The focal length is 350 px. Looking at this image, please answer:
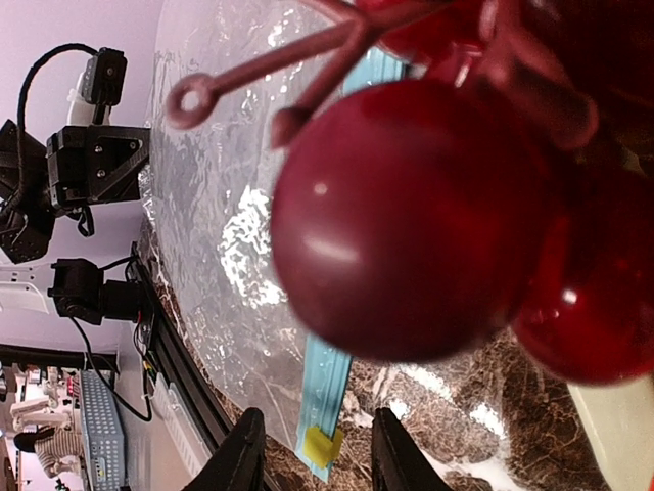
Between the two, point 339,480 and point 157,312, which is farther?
point 157,312

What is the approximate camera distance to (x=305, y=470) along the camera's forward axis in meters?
0.185

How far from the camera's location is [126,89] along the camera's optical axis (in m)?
0.576

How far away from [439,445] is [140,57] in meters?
0.761

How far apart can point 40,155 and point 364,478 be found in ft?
1.254

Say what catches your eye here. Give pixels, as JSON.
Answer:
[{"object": "grapes", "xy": [429, 206]}, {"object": "zipper", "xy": [332, 378]}]

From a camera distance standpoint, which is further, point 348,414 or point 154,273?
point 154,273

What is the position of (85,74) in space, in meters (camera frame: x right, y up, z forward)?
(-0.215, 0.159, 0.248)

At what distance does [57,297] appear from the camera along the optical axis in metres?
0.391

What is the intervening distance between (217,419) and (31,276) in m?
0.355

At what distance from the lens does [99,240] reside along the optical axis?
628 mm

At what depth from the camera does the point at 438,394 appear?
133 millimetres

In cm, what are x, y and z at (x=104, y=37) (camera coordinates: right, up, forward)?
(-41.9, 41.1, 51.6)

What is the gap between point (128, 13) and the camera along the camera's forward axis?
527 mm

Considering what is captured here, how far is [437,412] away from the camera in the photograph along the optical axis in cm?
13.1

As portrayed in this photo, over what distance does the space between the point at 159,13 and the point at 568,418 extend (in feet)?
2.727

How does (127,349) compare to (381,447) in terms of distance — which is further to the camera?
(127,349)

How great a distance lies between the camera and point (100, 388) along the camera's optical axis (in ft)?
2.293
